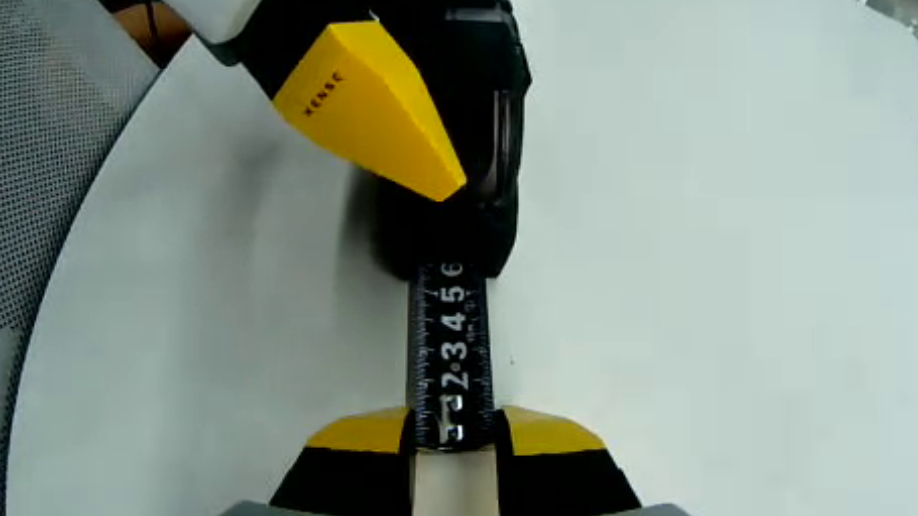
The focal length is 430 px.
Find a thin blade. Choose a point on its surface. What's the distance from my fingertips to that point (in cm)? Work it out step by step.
Where the fingertips would meet: at (457, 403), depth: about 12.5 cm
Thin blade: at (450, 355), depth: about 12.0 cm
Ahead = object depth - fingertip depth = 12.0 - 12.5 = -0.5 cm
Right of the fingertips: about -0.2 cm
Down from the fingertips: about -1.9 cm
Distance = sqrt(ahead^2 + right^2 + down^2) = sqrt((-0.5)^2 + (-0.2)^2 + (-1.9)^2) = 2.0 cm
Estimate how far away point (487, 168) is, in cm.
12.5
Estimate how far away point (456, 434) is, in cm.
10.6
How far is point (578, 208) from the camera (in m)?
0.172
